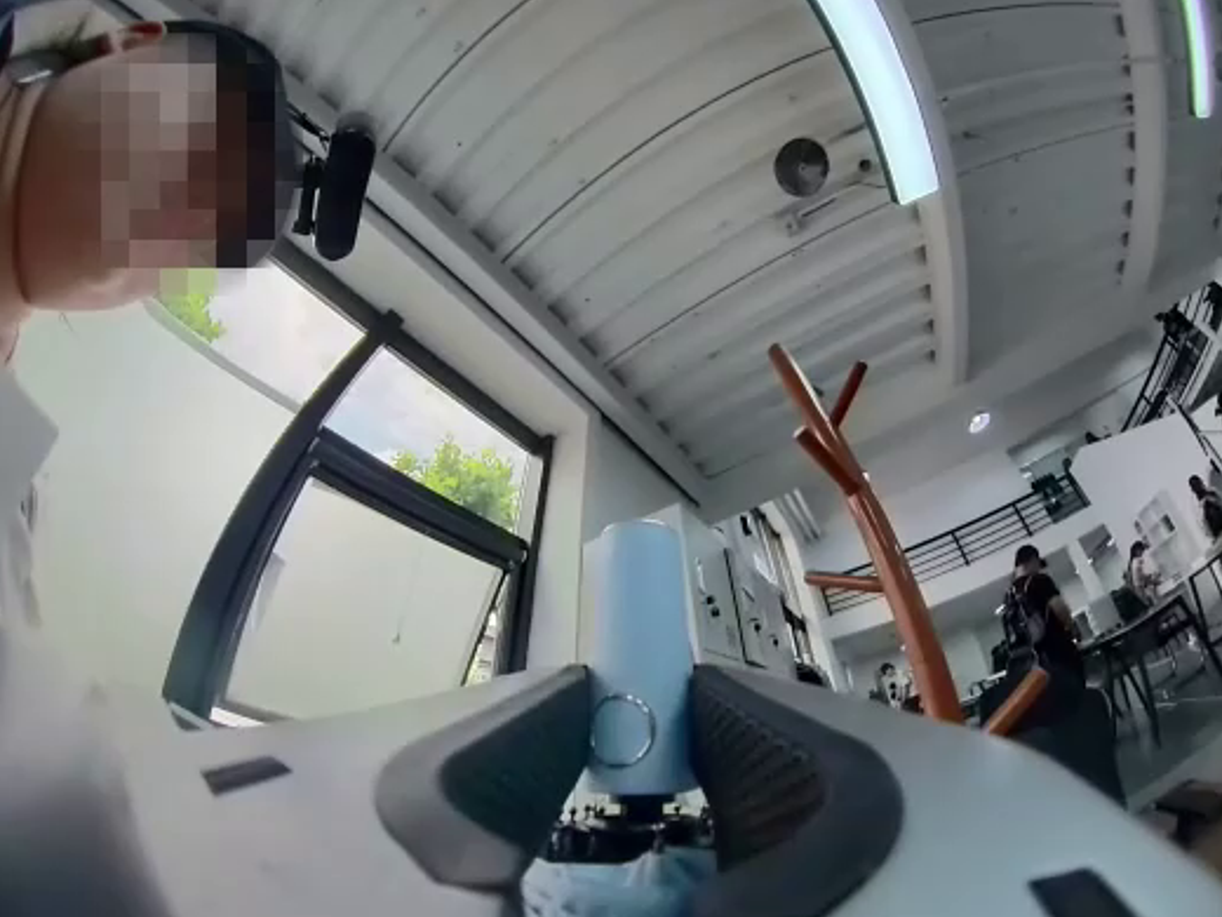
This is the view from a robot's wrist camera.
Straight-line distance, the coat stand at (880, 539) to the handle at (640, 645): 32 centimeters.
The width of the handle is 3 centimeters.
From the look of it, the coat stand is 32 centimeters from the camera.
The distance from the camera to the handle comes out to 10 centimeters.
